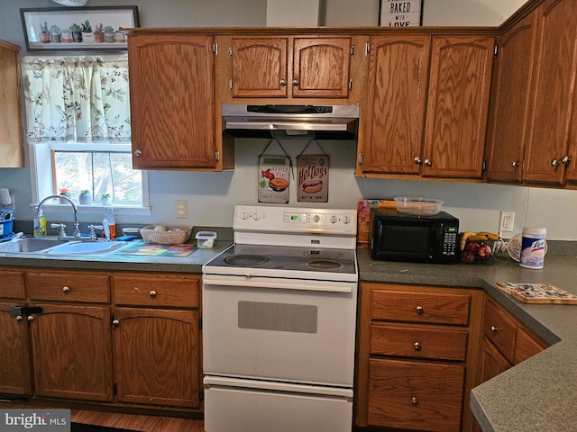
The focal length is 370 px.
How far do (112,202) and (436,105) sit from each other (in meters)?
2.26

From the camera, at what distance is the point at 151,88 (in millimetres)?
2137

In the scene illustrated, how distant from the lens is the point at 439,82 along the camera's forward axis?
1.97 m

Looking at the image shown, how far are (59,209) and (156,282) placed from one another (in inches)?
49.3

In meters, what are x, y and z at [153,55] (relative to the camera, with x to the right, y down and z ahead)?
(-0.78, -0.93, 2.11)

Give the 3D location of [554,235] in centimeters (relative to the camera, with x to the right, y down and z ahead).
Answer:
(165, 12, 227)

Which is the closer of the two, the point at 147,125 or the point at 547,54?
the point at 547,54

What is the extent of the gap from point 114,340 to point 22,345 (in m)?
0.53

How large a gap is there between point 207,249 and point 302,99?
1057 millimetres

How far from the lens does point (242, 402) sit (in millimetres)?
1887

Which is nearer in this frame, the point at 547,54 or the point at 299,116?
the point at 547,54

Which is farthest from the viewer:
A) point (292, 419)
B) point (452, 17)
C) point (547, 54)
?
point (452, 17)

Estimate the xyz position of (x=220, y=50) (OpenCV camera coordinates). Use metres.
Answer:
(-0.39, -0.94, 2.08)

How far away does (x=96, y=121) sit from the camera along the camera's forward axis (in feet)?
8.12

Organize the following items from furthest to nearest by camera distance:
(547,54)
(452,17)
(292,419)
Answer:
1. (452,17)
2. (292,419)
3. (547,54)

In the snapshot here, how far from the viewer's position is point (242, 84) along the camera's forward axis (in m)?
2.09

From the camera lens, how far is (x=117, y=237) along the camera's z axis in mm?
2572

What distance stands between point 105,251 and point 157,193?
0.56m

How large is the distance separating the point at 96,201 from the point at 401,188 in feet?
7.10

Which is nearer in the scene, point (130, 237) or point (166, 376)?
point (166, 376)

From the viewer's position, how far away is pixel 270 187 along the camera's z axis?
2459 mm

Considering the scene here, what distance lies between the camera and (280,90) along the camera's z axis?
207cm

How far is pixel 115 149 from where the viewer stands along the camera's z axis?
2625 mm
